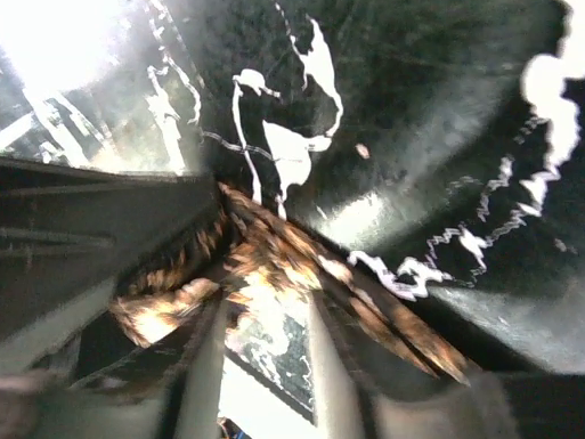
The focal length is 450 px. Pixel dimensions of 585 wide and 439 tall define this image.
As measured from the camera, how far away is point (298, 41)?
8.2 centimetres

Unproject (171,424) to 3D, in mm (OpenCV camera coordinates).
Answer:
(-22, 38, 80)

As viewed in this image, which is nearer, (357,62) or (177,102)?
(357,62)

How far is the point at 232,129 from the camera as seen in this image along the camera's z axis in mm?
116

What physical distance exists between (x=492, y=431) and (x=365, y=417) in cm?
4.1

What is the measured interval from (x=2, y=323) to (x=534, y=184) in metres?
0.113

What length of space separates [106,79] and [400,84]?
0.105m

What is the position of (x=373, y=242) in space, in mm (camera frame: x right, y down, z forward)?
(20, 6, 112)

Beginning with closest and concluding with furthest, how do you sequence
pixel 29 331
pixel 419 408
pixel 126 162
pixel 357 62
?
1. pixel 419 408
2. pixel 357 62
3. pixel 29 331
4. pixel 126 162

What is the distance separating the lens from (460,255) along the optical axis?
0.095 meters

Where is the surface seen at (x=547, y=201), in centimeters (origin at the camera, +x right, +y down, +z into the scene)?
(4.1, -0.3, 7.2)

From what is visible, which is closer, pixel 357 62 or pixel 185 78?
pixel 357 62

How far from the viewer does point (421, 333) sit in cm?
12.5

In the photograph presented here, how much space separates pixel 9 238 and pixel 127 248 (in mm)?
30

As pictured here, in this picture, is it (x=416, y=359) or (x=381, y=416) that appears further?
(x=416, y=359)

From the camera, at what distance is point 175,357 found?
88mm

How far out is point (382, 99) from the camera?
7.9 cm

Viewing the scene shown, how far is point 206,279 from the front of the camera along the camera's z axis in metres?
0.140

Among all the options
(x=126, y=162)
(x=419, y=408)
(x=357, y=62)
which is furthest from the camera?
(x=126, y=162)

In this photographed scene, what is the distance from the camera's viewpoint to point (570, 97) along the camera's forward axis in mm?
60

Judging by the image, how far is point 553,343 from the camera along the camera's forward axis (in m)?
0.096

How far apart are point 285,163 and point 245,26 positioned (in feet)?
0.114
